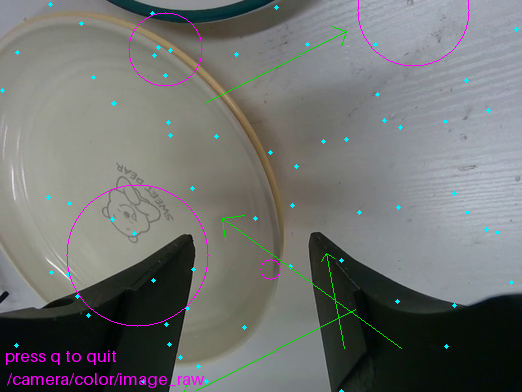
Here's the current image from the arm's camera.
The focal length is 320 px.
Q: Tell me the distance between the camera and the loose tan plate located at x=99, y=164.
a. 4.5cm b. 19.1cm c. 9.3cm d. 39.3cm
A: b
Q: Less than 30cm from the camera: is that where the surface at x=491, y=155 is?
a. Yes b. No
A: a
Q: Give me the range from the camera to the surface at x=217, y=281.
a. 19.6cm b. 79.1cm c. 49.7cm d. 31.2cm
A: a
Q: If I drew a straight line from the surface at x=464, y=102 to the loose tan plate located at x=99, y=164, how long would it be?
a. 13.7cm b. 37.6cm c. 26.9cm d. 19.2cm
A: d
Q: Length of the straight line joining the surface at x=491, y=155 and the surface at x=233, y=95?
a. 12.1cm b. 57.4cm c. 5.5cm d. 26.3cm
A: a
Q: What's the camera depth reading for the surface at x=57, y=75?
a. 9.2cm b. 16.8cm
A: b
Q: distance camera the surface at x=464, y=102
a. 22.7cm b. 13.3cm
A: b
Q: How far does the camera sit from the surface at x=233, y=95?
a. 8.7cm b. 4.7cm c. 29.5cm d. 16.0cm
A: d
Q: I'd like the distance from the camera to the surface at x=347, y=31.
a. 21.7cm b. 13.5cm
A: b
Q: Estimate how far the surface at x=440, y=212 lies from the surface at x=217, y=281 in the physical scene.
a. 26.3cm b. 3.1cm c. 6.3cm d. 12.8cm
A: d
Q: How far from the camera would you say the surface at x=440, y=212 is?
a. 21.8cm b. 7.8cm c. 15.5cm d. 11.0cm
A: c
